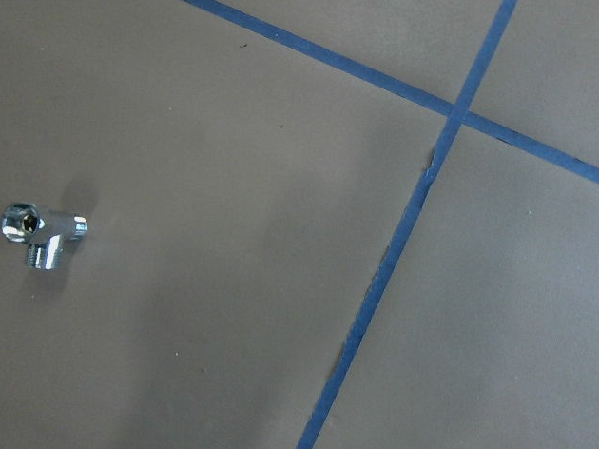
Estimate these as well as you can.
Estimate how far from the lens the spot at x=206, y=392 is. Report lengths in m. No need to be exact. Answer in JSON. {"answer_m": 0.30}
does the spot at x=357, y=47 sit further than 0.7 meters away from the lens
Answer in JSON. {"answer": false}
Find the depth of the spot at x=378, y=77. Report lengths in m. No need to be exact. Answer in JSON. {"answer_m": 0.31}
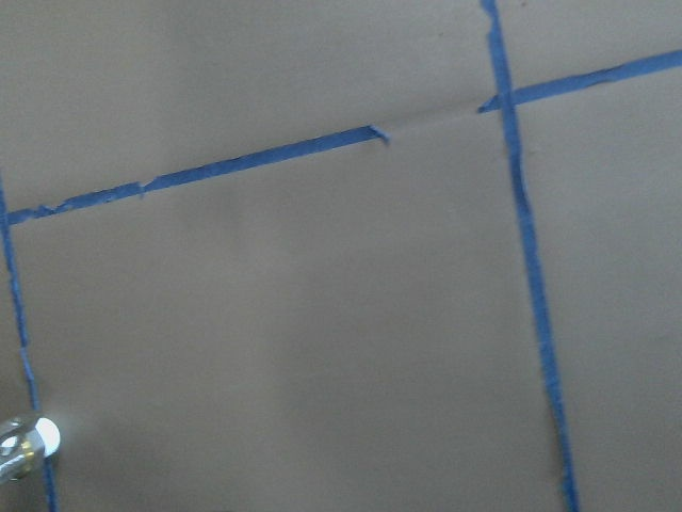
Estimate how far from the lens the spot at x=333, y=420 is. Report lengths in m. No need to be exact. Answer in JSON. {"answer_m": 0.35}
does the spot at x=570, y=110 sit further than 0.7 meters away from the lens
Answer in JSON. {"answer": false}
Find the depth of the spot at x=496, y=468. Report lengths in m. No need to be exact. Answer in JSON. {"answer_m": 0.33}
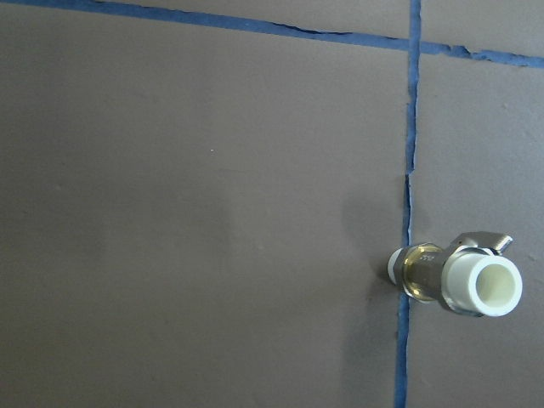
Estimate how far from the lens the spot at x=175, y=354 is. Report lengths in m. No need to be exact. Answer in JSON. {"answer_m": 0.28}
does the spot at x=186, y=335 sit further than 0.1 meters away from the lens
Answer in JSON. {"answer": true}
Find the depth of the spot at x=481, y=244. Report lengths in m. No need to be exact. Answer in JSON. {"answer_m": 0.24}
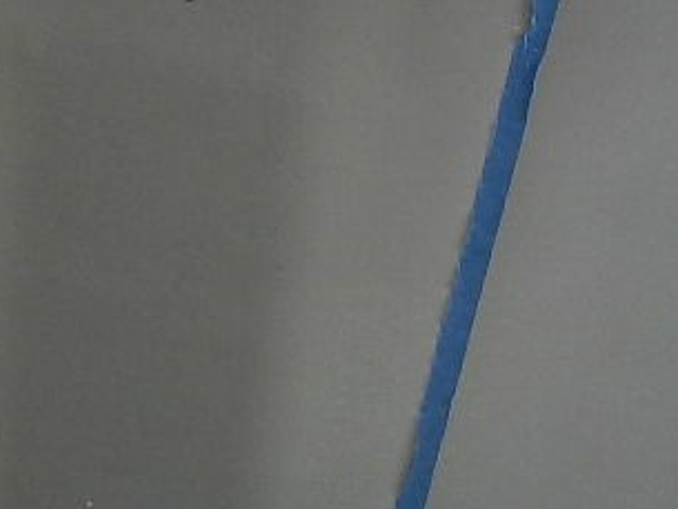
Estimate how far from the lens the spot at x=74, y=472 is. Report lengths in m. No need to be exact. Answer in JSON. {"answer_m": 0.37}
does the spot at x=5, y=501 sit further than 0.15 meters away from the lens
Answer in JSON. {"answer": true}
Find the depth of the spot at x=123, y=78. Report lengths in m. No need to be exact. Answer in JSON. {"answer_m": 0.34}
